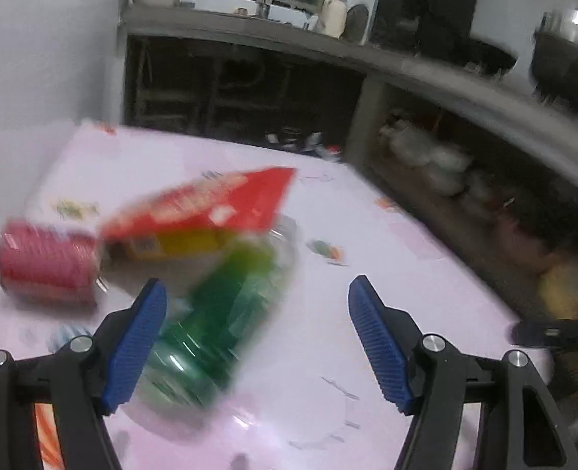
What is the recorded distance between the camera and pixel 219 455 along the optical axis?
17.3cm

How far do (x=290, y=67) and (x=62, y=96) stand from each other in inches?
47.44

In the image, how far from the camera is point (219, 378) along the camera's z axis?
6.90 inches

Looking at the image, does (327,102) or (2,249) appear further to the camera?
(327,102)

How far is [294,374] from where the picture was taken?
24.6cm

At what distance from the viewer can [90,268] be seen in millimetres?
208

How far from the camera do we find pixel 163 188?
431 millimetres

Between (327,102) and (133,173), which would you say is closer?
(133,173)

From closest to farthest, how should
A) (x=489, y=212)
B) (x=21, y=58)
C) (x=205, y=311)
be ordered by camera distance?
(x=205, y=311), (x=21, y=58), (x=489, y=212)

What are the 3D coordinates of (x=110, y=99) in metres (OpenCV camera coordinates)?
(-0.682, -0.512, 0.986)

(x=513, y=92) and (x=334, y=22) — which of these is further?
(x=334, y=22)

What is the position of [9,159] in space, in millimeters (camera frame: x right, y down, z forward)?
(-343, -84, 265)

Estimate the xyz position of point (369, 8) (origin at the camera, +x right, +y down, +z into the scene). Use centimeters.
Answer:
(47.3, -121.0, 135.3)

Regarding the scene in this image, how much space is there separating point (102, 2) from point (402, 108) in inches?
45.09

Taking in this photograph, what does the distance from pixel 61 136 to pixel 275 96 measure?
120.7cm

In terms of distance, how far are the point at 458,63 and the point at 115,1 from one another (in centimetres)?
121.4

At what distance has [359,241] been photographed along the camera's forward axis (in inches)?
17.33

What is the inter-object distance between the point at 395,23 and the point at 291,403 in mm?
1672

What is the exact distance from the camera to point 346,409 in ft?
0.739

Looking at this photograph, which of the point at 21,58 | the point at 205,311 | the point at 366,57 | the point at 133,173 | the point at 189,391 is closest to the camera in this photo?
the point at 189,391

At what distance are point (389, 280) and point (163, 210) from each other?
27.4 centimetres

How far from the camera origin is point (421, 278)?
0.398 meters

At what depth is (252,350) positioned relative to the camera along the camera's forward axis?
256 millimetres
